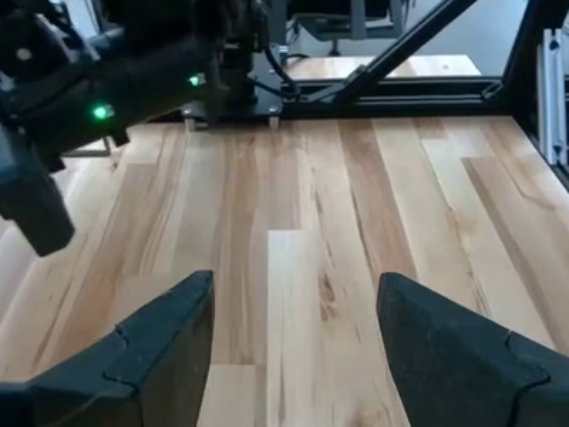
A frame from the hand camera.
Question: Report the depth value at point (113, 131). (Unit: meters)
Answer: 0.253 m.

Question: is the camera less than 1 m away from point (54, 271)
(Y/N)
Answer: Y.

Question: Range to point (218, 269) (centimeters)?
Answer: The camera is 41.3 cm from point (218, 269).

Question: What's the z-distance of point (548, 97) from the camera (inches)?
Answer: 21.2 in.

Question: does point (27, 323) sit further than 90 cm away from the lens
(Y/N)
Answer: N.

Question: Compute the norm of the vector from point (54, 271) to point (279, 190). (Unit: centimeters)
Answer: Looks like 23.4 cm.

